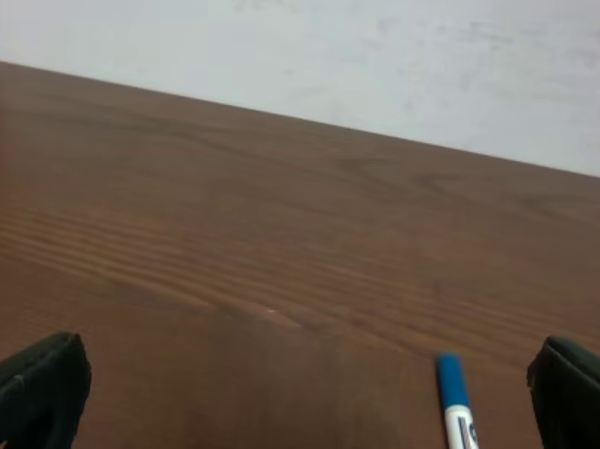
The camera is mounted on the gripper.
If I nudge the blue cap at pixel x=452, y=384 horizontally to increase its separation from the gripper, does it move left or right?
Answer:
right
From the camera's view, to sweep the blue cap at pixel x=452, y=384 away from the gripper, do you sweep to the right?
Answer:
yes
